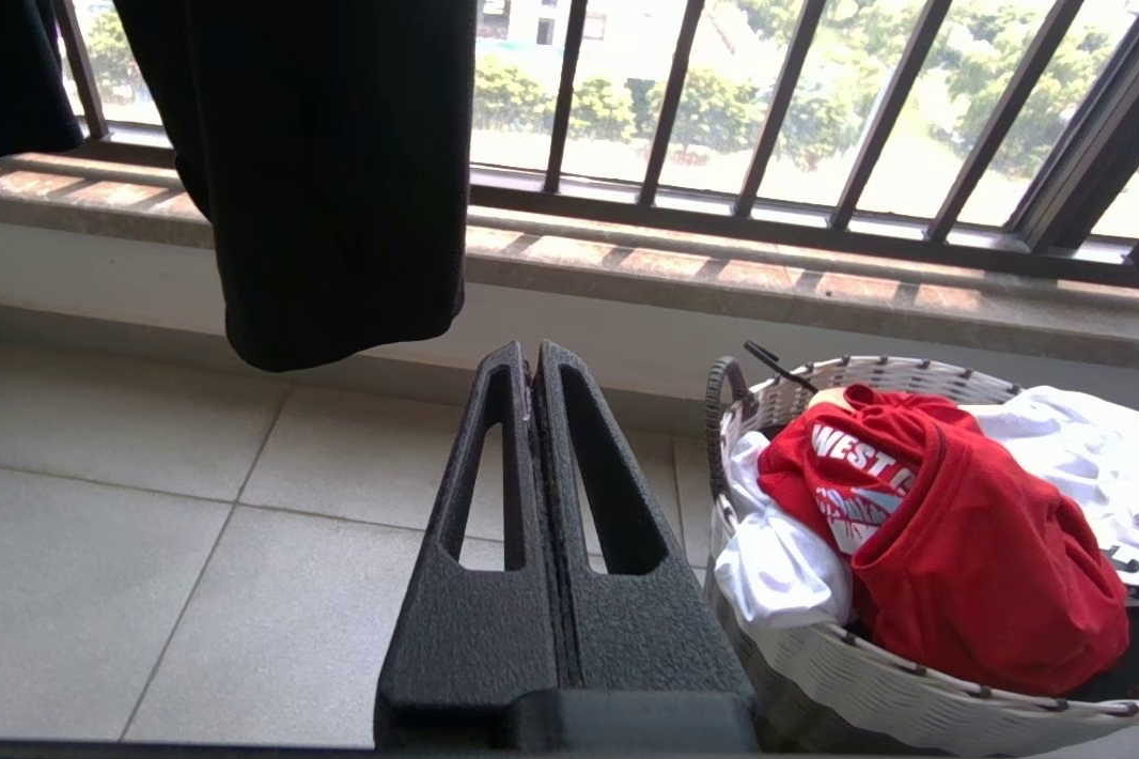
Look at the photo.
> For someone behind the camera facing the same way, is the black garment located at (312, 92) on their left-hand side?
yes
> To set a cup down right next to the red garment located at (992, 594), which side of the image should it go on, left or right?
right
